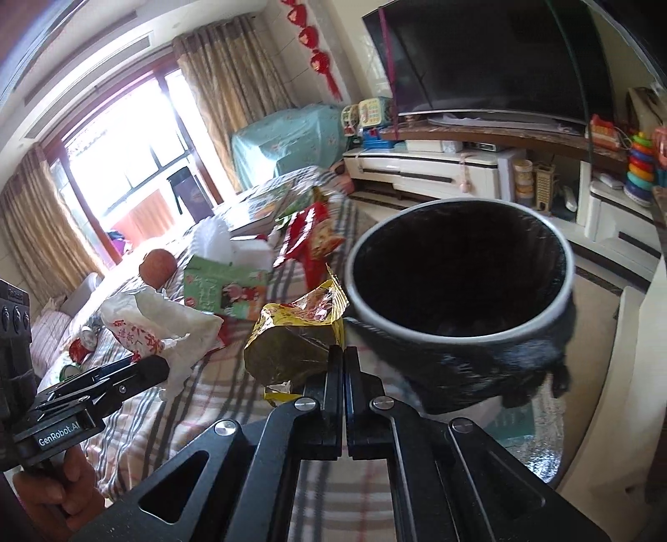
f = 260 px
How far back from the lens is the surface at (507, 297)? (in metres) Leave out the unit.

0.264

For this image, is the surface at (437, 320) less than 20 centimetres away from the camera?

Nope

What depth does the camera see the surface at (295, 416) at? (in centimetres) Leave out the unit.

7.1

